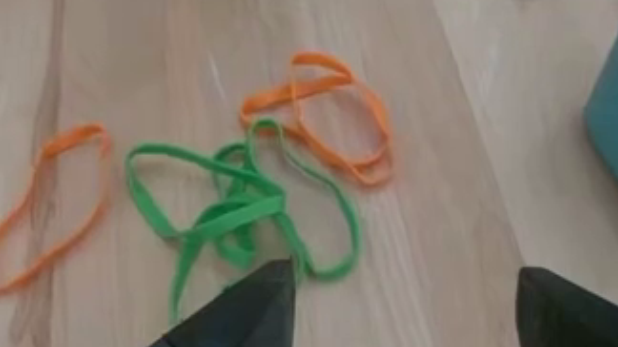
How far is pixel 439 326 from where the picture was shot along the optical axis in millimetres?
238

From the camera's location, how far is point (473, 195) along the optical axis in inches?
10.61

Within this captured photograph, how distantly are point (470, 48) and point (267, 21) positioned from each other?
0.340ft

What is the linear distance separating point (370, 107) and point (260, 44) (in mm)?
64

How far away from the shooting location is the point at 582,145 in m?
0.287

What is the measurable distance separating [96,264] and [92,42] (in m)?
0.112

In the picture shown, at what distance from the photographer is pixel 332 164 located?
271 millimetres

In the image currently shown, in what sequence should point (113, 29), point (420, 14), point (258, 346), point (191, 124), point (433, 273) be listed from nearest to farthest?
1. point (258, 346)
2. point (433, 273)
3. point (191, 124)
4. point (113, 29)
5. point (420, 14)

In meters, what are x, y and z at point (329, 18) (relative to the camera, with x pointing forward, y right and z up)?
(0.317, 0.011, 0.079)

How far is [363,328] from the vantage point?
9.28 inches

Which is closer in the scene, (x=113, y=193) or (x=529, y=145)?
(x=113, y=193)

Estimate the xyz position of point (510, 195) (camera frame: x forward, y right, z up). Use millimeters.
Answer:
(271, 90, -10)

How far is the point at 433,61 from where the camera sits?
307mm

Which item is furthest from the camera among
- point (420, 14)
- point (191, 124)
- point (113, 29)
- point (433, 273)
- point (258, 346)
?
point (420, 14)

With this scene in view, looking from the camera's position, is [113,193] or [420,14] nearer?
[113,193]

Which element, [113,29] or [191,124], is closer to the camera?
[191,124]

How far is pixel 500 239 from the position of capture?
0.850ft

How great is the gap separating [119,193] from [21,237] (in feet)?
0.129

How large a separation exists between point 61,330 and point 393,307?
4.84 inches

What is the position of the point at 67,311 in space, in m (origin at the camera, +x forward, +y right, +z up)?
(0.232, -0.088, -0.051)

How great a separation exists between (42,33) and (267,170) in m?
0.128

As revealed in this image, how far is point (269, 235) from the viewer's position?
0.252 m

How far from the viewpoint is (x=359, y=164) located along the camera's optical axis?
0.884 feet
